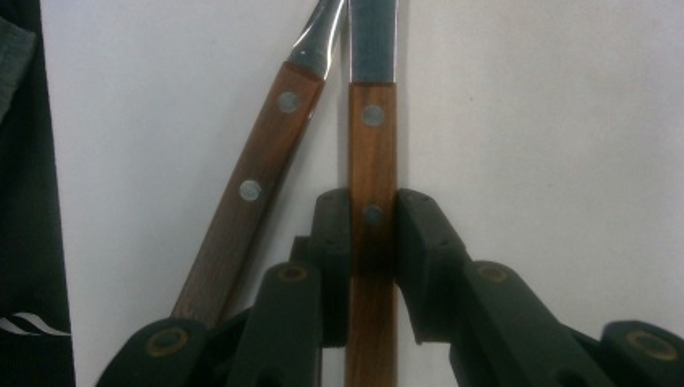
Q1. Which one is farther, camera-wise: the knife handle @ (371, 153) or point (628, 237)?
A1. Point (628, 237) is further.

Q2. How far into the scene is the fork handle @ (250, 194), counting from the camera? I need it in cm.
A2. About 10 cm from the camera.

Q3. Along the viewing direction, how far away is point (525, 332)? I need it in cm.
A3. Depth: 5 cm.

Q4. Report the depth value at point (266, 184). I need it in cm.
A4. Roughly 10 cm.

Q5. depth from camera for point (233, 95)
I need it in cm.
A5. Looks like 11 cm.

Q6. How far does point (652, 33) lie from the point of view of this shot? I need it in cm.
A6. Its depth is about 11 cm.

